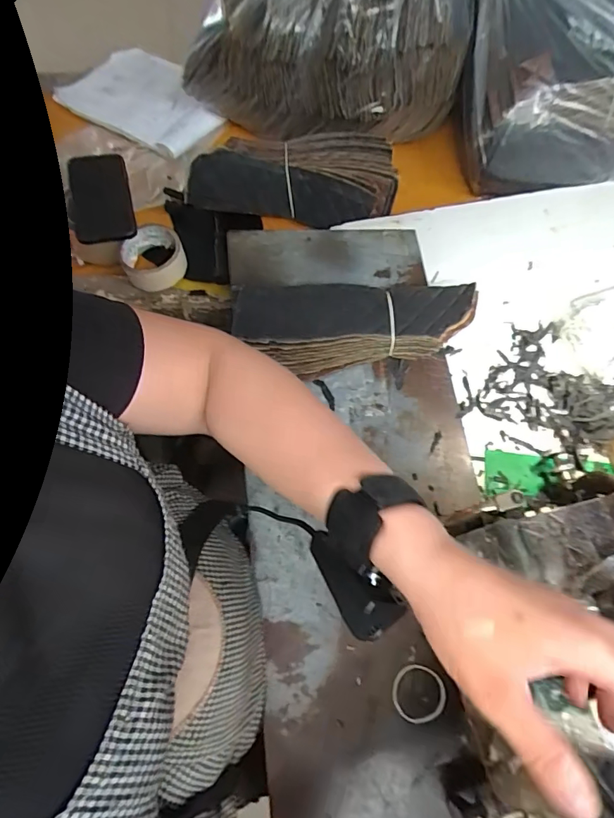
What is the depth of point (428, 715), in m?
0.45
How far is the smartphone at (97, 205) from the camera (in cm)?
65.1
